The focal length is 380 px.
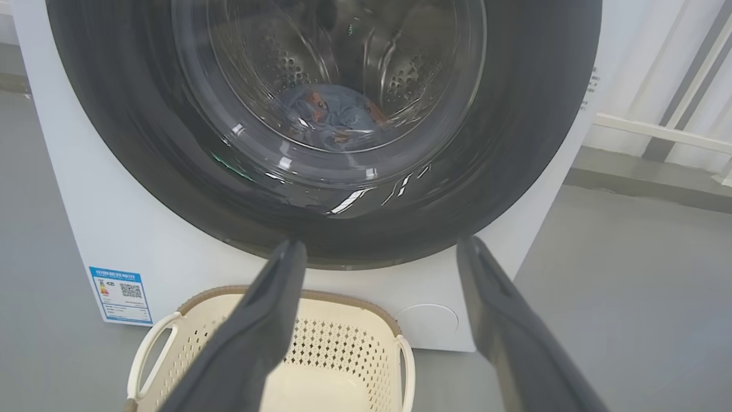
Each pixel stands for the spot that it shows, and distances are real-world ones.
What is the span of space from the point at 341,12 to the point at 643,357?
2.648 feet

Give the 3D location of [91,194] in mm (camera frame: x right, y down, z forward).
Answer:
(-312, -14, 450)

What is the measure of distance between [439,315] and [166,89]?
0.456 m

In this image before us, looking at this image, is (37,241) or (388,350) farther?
(37,241)

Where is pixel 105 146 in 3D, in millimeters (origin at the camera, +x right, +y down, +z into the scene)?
(-276, -63, 415)

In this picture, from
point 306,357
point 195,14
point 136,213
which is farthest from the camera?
point 306,357

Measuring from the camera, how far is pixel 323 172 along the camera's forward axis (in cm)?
45.8

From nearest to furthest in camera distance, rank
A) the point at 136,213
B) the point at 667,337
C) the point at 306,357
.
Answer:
the point at 136,213
the point at 306,357
the point at 667,337

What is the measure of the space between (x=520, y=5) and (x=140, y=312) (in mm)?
610

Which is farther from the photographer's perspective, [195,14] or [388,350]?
[388,350]

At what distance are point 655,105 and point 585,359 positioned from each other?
42.68 inches

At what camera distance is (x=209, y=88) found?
15.90 inches

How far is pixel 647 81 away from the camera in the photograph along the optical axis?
3.964 feet

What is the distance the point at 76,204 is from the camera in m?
0.458

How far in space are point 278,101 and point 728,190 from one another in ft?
5.546

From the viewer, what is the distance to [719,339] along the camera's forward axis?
770 mm

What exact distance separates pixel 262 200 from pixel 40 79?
0.801ft

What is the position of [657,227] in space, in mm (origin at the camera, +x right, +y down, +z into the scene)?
(901, 68, 1119)

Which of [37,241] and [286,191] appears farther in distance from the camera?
[37,241]

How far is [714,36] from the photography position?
1.134 meters

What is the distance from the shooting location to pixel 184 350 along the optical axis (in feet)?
1.591

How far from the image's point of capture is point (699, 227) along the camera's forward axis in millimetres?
1152

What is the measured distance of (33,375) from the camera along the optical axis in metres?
0.523
